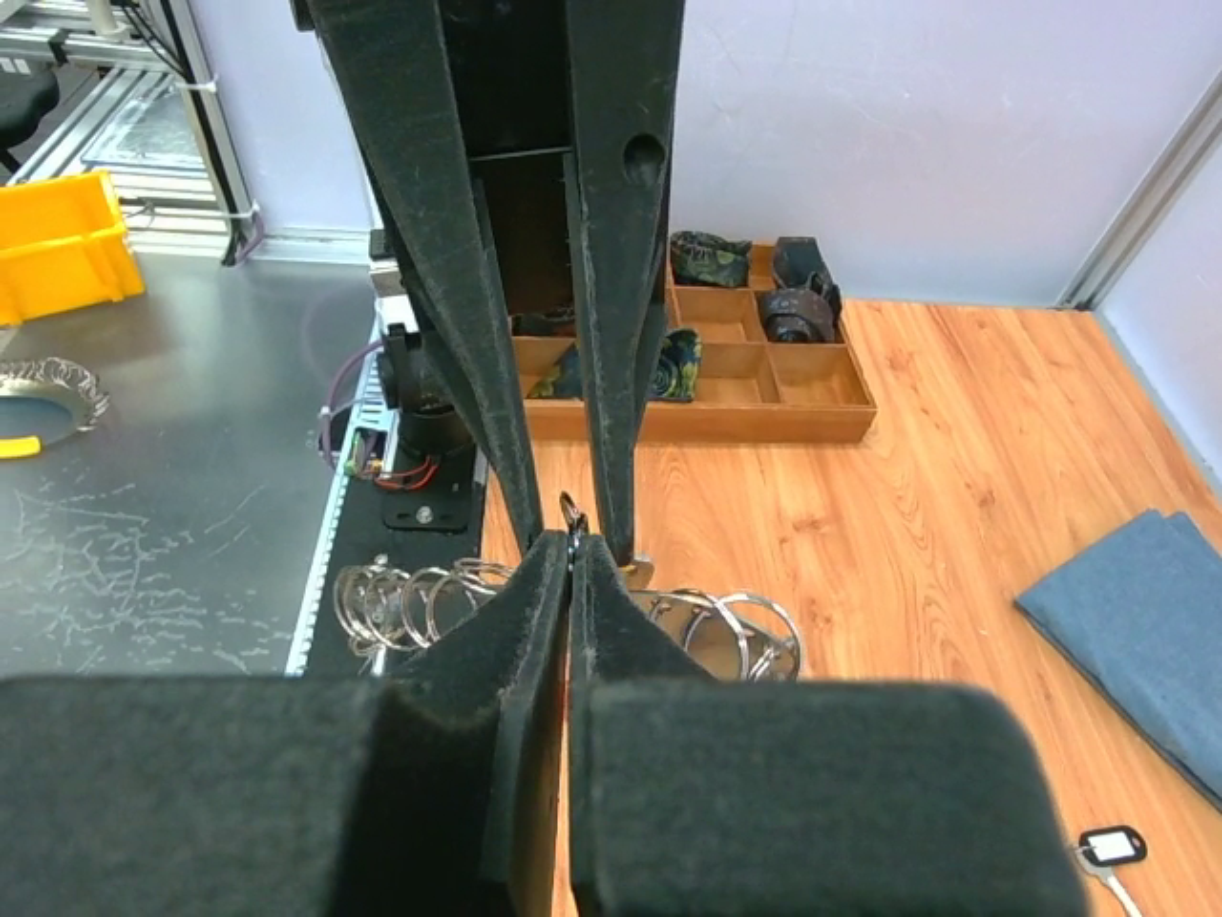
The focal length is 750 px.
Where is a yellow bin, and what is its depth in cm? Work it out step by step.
Position in the image: (65, 256)
Opposite edges: (43, 182), (73, 308)
Size in the image = sqrt((73 - 43)^2 + (308 - 182)^2) = 130 px
Actual size ≈ 13.2 cm
Distance = focal length * actual size / size in the image = 750 * 13.2 / 130 = 76.2 cm
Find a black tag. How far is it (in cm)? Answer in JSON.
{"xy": [1117, 845], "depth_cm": 50.0}
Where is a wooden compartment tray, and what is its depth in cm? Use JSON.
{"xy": [760, 392], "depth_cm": 74.8}
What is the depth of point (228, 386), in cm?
69.9
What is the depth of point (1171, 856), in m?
0.503
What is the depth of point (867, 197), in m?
0.840
